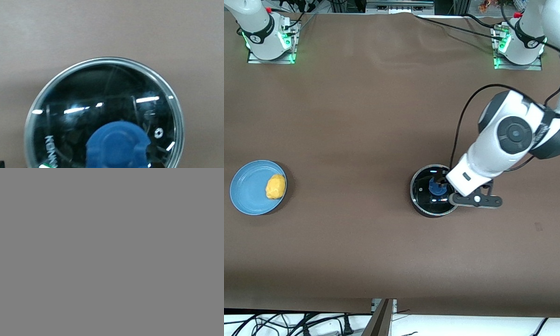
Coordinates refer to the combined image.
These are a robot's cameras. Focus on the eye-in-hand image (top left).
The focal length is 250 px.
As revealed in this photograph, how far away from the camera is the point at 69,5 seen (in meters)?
0.32

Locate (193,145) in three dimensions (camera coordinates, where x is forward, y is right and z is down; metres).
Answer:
(0.380, 0.121, 0.092)

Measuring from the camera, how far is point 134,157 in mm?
215

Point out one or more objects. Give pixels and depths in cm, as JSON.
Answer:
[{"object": "knob", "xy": [117, 154], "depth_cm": 21.3}]

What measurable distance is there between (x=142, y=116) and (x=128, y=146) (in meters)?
0.06

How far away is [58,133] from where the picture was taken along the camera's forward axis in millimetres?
257

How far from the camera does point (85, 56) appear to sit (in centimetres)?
33.2

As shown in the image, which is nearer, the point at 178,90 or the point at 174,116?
the point at 174,116

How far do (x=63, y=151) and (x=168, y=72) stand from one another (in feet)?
0.61

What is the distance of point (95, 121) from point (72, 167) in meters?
0.06

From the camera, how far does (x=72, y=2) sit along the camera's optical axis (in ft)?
1.05

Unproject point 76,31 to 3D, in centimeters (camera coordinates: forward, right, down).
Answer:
(32.6, -4.7, -7.0)

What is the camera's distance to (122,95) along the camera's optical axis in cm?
26.9

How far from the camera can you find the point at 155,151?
0.775 ft

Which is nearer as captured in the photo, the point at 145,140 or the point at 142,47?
the point at 145,140

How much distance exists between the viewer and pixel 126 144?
0.701 feet

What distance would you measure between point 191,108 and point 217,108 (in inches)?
1.65

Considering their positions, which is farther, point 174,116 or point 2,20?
point 2,20
